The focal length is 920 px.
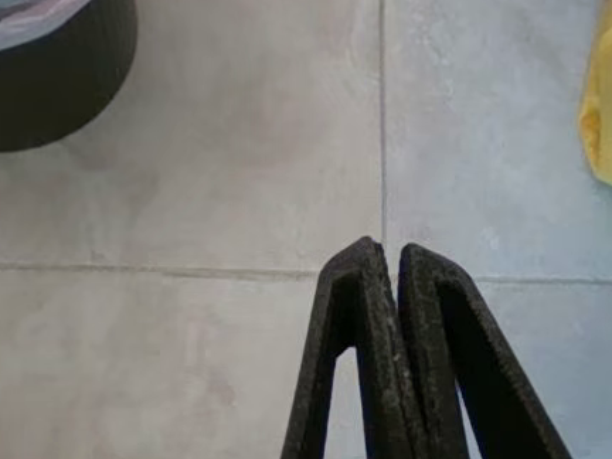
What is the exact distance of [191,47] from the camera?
2.385 feet

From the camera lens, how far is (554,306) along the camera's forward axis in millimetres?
682

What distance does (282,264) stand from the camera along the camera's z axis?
68.2 centimetres

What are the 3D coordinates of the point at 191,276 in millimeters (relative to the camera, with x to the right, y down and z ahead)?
(-84, 36, 675)

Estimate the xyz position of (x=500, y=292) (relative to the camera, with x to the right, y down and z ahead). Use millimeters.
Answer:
(147, 48, 684)

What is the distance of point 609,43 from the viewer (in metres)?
0.673

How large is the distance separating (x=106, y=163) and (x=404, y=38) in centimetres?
25.2

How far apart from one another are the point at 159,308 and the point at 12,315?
10.6 centimetres

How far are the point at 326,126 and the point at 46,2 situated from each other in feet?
0.907

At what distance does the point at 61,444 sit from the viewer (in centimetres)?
63.3

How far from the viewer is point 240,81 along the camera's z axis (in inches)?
28.38

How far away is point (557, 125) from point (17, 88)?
15.88 inches

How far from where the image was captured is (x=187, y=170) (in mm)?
700

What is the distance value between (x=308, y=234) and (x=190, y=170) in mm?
102

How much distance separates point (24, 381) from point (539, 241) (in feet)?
1.295

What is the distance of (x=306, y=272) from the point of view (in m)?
0.681

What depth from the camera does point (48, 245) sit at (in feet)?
2.216

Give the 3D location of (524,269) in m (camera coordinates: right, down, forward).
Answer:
(0.166, 0.031, 0.689)
